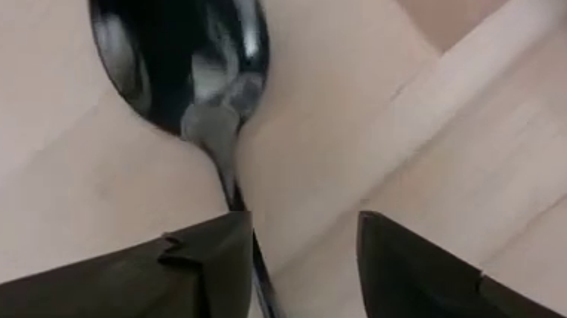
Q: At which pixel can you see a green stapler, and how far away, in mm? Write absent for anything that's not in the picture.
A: absent
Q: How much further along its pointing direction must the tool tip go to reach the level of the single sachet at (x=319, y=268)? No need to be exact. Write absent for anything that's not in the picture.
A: absent
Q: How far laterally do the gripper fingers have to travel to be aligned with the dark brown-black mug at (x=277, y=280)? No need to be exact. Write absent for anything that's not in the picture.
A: absent
Q: Where in the image do you see the spoon, and how far from the camera (in mm)? Write absent for anything that's not in the picture.
A: (x=177, y=15), 100 millimetres
